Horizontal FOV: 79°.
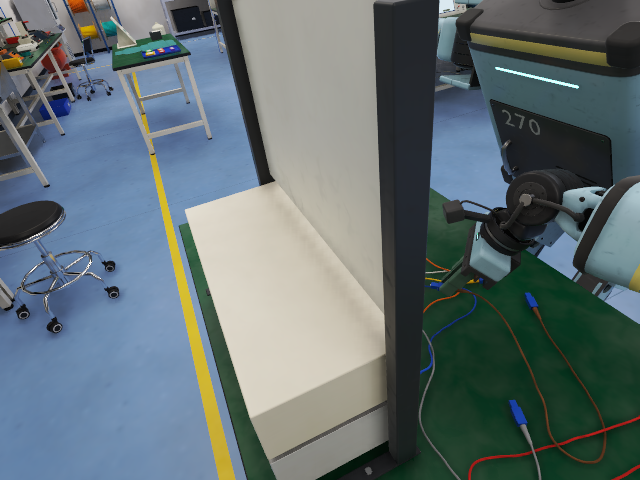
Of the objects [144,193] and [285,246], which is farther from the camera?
[144,193]

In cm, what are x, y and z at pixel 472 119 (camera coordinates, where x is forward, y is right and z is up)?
(341.3, 133.1, 105.2)

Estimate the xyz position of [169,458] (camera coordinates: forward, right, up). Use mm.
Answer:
(1368, -527, -764)

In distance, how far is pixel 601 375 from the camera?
582 mm

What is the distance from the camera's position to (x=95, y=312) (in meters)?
2.02

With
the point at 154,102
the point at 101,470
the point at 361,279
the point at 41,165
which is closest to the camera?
the point at 361,279

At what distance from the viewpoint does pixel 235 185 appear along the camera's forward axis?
2963 millimetres

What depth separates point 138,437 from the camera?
4.738 ft

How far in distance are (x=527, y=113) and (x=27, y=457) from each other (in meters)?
1.93

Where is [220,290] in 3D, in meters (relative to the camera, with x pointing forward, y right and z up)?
(0.518, -0.132, -0.067)

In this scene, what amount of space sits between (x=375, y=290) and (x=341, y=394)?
0.12 m

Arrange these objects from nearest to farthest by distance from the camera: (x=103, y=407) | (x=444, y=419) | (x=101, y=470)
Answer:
(x=444, y=419)
(x=101, y=470)
(x=103, y=407)

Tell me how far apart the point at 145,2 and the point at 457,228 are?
10.94 meters

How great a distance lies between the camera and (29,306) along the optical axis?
6.961ft

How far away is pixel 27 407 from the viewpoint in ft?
5.27

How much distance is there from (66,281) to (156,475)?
3.976ft

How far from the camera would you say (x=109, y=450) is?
4.652 feet

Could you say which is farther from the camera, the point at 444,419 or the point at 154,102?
the point at 154,102

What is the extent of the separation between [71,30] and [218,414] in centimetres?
1063.2

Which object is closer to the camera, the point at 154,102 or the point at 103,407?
the point at 103,407

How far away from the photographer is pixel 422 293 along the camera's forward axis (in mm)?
340

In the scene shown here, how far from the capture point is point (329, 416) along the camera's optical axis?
0.42m

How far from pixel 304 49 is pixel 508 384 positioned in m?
0.54
